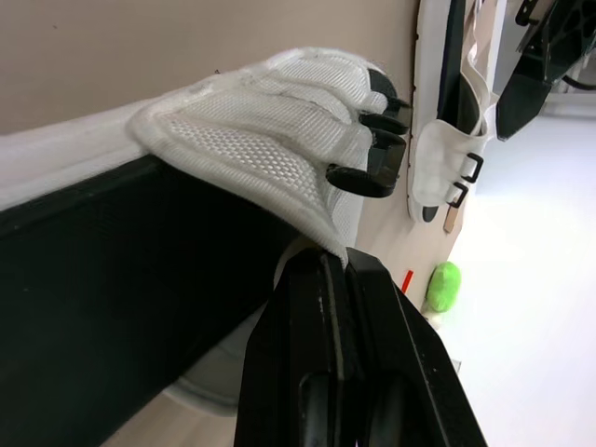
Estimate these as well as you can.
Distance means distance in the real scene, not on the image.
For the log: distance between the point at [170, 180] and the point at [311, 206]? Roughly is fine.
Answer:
Approximately 32 mm.
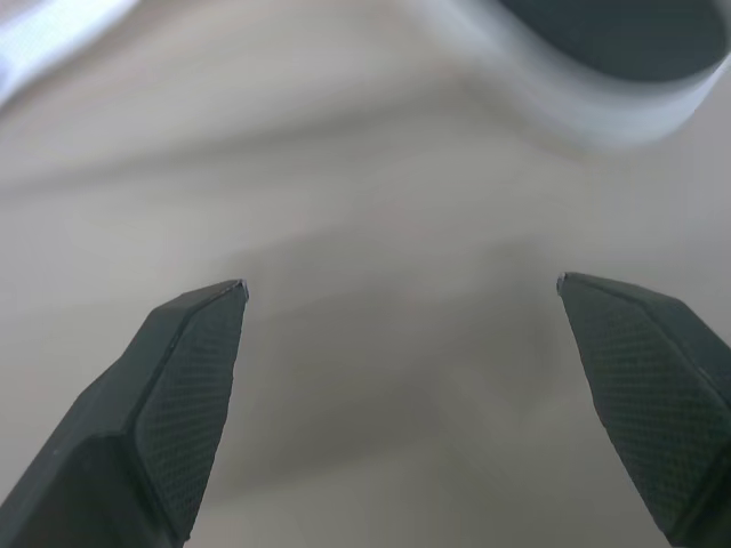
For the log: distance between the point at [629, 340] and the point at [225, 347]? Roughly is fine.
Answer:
Approximately 72 mm.
